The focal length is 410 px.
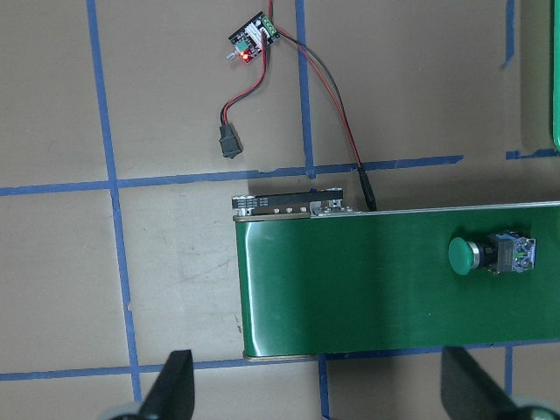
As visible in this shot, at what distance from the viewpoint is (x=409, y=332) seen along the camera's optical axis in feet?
1.437

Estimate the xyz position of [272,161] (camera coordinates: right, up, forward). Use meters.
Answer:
(-0.012, 0.061, 0.490)

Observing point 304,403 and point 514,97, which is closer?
point 514,97

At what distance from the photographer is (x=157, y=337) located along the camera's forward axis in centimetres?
51.7

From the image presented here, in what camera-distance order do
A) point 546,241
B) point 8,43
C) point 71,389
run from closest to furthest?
point 546,241 → point 8,43 → point 71,389

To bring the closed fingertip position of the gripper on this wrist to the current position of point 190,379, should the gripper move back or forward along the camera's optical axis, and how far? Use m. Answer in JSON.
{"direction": "back", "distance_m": 0.019}

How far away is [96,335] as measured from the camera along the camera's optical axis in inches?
20.30

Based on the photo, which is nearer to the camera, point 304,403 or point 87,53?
point 87,53

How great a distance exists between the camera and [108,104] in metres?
0.480

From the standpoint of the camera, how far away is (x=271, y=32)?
46.6 cm

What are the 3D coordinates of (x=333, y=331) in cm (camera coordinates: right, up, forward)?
(5.5, -12.8, 43.6)

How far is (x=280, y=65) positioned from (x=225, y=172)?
0.142 metres

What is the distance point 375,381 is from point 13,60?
591mm

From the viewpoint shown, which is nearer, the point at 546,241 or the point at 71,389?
the point at 546,241

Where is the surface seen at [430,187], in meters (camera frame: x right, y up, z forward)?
(0.181, 0.029, 0.495)

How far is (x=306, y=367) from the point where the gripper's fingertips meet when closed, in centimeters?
38.9

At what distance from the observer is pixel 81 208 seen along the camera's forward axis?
1.624 feet

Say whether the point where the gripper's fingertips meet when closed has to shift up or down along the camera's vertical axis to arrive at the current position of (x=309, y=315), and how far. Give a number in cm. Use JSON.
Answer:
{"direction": "down", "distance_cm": 5.4}

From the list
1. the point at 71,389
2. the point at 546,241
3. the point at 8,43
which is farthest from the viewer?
the point at 71,389

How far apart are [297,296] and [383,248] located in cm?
10.5

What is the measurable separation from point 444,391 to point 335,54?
415 mm

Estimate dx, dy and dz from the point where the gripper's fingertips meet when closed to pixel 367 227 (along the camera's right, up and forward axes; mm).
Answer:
(76, 41, 264)

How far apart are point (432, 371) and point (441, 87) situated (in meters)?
0.355

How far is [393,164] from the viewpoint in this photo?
49.1 centimetres

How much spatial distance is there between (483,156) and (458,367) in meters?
0.423

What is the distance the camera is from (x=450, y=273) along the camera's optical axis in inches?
17.03

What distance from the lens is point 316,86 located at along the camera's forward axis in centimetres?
47.9
